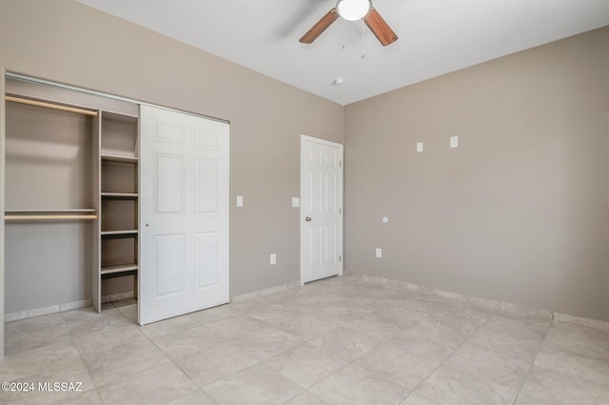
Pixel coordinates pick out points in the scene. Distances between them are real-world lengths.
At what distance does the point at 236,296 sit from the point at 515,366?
8.71 feet

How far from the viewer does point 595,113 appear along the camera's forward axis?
9.07 feet

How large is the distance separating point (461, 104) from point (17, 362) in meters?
4.75

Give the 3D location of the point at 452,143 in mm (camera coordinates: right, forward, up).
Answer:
(1810, 3635, 721)

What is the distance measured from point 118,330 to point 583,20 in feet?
16.2

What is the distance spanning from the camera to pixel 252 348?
7.63 feet

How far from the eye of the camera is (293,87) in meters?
4.09

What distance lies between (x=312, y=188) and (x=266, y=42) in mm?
2007

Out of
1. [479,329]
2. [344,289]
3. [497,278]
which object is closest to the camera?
[479,329]

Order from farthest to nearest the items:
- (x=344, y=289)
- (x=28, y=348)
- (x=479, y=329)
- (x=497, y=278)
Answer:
(x=344, y=289), (x=497, y=278), (x=479, y=329), (x=28, y=348)

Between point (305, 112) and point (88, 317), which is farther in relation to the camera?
point (305, 112)

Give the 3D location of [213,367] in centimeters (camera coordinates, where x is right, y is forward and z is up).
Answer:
(-63, 205, -114)

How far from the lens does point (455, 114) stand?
3.61 metres

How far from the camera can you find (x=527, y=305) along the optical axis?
10.2 feet

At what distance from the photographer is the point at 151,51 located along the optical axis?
2.84 metres

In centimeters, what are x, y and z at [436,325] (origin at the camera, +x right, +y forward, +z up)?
(124, 279, -115)

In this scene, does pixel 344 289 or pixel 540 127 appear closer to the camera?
pixel 540 127

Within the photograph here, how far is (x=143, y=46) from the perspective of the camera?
2791 mm

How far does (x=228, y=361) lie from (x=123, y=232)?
1805 mm

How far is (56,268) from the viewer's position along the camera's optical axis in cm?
308

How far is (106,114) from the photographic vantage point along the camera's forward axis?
3.05m

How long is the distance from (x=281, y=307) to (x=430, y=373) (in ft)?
5.56

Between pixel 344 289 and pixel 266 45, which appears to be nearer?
pixel 266 45
